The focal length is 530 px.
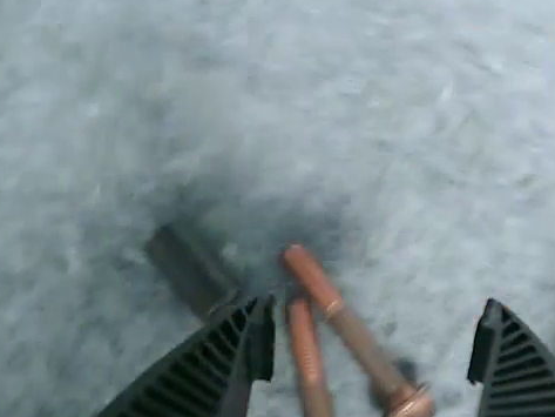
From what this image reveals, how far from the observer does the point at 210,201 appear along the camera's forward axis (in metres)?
0.203

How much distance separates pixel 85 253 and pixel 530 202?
6.70 inches

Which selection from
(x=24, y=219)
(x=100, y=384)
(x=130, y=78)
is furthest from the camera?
(x=130, y=78)

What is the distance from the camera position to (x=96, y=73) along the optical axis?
224mm

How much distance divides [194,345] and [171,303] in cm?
8.4

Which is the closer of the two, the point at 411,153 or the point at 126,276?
the point at 126,276

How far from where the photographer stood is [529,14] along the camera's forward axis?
9.52 inches

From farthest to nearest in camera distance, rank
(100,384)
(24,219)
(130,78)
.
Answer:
1. (130,78)
2. (24,219)
3. (100,384)

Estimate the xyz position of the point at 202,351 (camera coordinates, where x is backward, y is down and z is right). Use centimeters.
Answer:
(-10.7, 2.8, -1.5)

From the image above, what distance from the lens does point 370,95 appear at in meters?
0.222

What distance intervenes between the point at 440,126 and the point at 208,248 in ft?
0.354

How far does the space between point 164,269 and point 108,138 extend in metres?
0.063

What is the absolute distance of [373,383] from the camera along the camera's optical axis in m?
0.172

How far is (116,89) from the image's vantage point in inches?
8.71

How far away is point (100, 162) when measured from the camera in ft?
0.683

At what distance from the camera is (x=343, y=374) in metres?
0.179

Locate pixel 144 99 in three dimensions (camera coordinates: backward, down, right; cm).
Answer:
(-22.0, -4.4, -5.3)

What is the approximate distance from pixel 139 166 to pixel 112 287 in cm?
4.7

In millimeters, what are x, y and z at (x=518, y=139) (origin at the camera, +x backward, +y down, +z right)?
(-216, -29, 101)

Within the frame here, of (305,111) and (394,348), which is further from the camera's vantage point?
(305,111)

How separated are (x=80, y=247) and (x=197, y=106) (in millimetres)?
71

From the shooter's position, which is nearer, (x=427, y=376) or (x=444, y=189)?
(x=427, y=376)

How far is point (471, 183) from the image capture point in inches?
8.16
